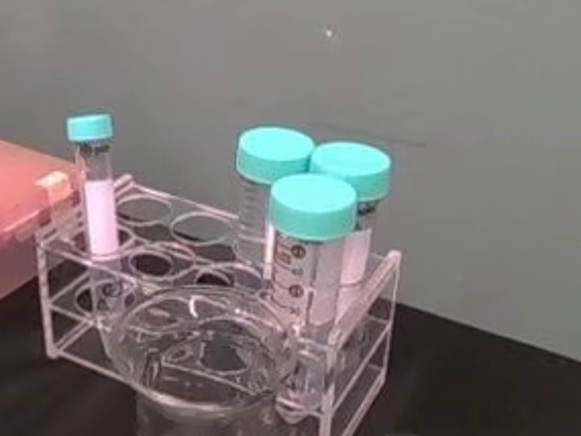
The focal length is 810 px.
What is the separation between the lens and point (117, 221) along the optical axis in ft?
1.30

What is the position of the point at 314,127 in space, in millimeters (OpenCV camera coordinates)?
(21, -86, 770)

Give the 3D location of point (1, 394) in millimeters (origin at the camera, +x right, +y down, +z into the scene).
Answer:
(-142, 87, 383)

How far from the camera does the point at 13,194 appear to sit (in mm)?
443

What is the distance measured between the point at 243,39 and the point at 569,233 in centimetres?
33.2

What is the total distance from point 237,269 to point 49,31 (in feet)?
1.92

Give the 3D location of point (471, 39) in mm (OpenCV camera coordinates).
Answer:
(144, -145, 673)

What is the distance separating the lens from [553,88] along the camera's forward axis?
66.5 cm

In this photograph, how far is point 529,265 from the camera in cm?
74.3

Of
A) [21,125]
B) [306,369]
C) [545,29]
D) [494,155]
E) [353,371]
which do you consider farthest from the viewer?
[21,125]

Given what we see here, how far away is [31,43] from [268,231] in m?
0.65

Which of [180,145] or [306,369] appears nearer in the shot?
[306,369]

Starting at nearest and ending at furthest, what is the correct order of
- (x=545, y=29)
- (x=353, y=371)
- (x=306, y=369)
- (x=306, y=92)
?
(x=306, y=369)
(x=353, y=371)
(x=545, y=29)
(x=306, y=92)

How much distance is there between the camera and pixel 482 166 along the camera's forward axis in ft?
2.36

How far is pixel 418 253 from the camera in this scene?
785mm

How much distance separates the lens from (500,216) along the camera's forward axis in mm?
733

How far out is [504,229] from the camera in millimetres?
736

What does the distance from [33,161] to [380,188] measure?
0.24 metres

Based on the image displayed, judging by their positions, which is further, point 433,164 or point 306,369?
point 433,164

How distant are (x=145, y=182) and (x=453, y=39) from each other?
381mm

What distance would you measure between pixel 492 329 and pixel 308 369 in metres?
0.48

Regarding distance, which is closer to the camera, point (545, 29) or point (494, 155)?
point (545, 29)

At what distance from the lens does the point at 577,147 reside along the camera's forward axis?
0.68 meters
